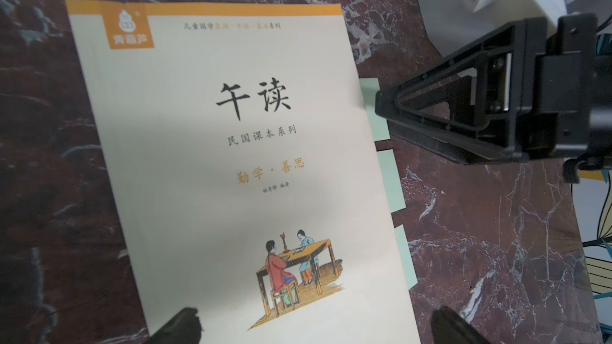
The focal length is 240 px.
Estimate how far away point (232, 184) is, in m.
0.150
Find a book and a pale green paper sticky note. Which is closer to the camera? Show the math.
Book: pixel (226, 92), depth ~ 15.6 cm
Pale green paper sticky note: pixel (370, 83), depth ~ 22.1 cm
Comparison: 15.6 < 22.1
Answer: book
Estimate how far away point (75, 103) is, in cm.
12.0
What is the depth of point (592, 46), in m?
0.115
